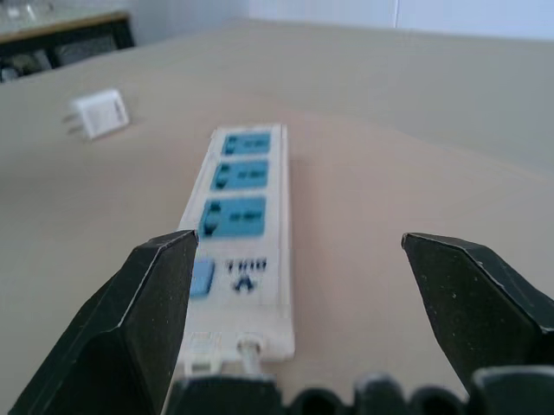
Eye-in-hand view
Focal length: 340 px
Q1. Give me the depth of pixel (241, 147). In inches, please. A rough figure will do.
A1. 10

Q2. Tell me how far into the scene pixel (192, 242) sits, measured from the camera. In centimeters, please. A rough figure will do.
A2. 10

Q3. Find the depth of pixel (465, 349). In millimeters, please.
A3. 75

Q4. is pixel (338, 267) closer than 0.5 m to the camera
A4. yes

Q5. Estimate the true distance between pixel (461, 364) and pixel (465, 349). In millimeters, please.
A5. 4

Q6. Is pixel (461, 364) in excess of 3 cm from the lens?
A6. yes

